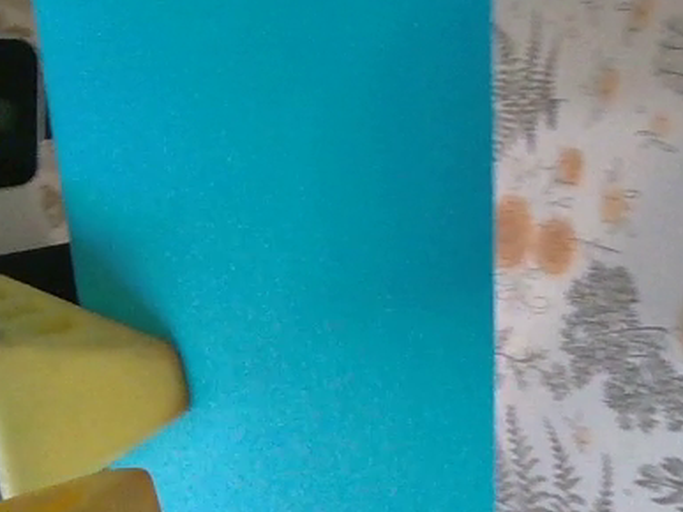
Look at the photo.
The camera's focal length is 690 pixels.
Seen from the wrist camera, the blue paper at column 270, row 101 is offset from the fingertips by 1.1 inches left.
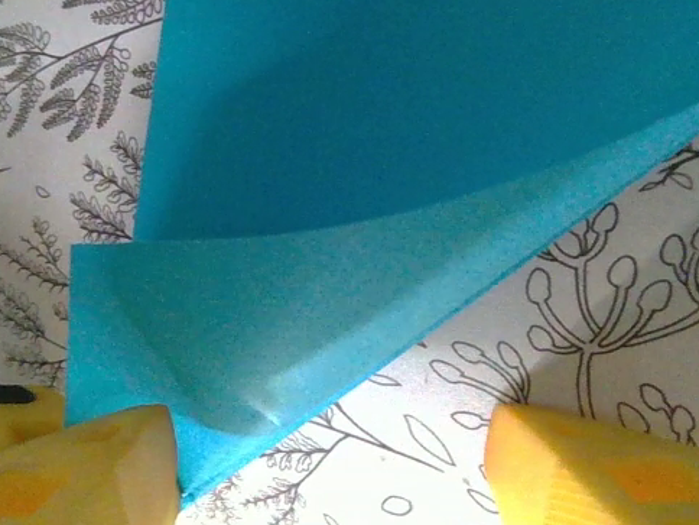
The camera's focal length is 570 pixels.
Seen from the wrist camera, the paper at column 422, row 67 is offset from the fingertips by 0.5 inches right.
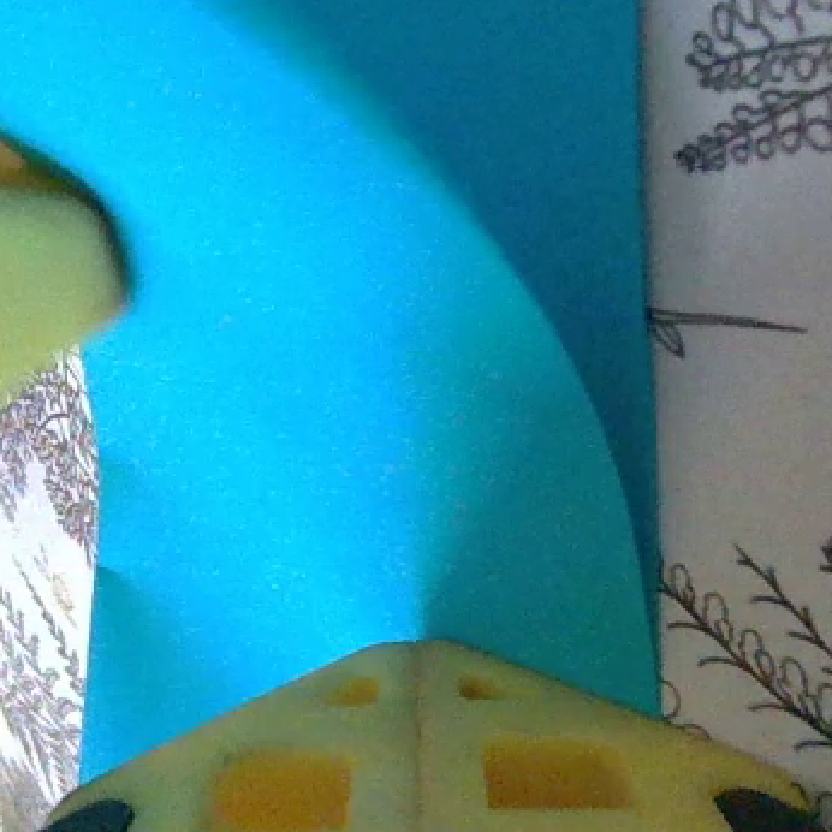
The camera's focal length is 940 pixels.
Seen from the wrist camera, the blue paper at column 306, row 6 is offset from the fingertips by 0.4 inches left.
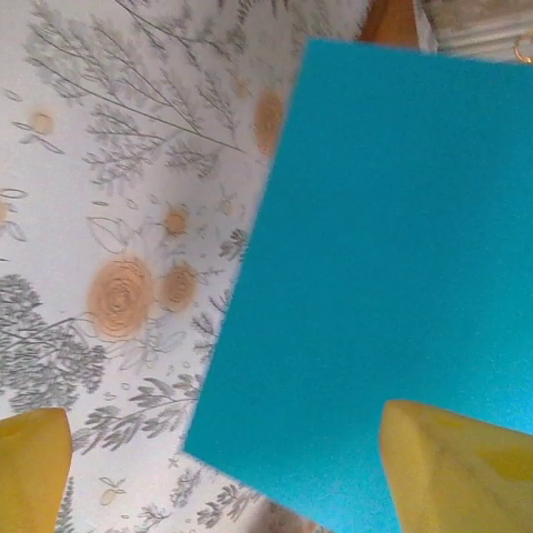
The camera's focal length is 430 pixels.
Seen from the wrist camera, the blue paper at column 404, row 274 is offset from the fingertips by 2.8 inches right.
